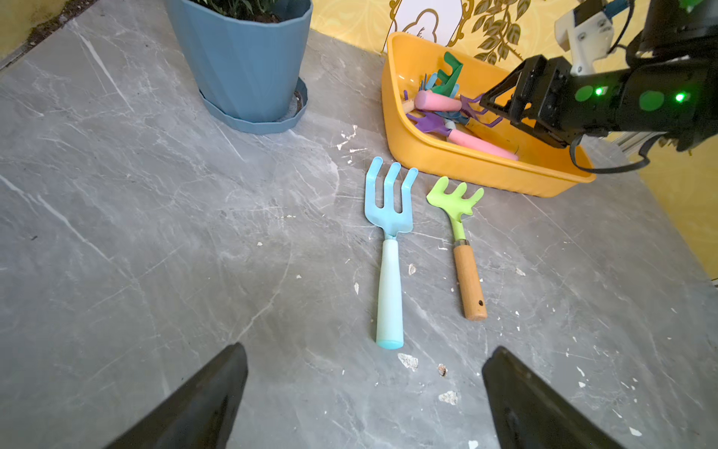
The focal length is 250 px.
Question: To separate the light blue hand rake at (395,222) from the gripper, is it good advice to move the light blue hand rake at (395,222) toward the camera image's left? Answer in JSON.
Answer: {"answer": "no"}

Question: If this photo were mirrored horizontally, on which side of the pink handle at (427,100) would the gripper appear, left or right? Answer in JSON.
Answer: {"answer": "right"}

